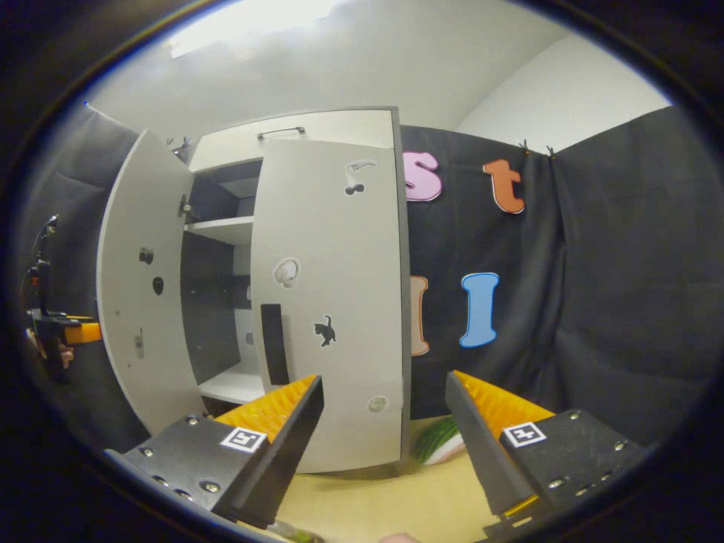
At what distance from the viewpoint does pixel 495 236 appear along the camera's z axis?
0.816 m

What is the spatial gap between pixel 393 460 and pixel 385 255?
524 mm

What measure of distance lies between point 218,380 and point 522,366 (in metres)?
1.136

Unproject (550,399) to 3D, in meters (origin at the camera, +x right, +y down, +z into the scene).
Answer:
(0.870, 0.684, 0.717)

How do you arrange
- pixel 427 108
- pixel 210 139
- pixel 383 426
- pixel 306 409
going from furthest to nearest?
pixel 427 108 → pixel 210 139 → pixel 383 426 → pixel 306 409

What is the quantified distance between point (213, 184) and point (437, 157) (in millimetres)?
791

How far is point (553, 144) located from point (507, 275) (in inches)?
36.65

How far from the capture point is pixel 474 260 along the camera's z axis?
811mm

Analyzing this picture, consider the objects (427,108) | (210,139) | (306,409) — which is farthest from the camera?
(427,108)

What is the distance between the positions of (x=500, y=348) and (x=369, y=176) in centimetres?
86.3

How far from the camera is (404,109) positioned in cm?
173.2

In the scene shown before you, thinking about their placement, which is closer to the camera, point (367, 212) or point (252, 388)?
point (367, 212)

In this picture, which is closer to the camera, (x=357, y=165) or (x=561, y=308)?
(x=357, y=165)

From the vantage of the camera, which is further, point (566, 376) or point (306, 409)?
point (566, 376)

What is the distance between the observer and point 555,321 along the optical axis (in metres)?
0.788

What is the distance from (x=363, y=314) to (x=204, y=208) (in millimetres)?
521

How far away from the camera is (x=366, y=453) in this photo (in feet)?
1.261

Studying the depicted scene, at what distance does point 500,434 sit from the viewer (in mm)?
64

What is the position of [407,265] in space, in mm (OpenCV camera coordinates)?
(81, -11, 421)

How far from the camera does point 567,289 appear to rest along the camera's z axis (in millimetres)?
771

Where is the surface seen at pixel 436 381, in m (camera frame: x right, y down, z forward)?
(0.280, 0.484, 0.809)

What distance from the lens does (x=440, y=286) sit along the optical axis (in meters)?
0.806

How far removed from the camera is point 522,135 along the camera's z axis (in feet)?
3.437
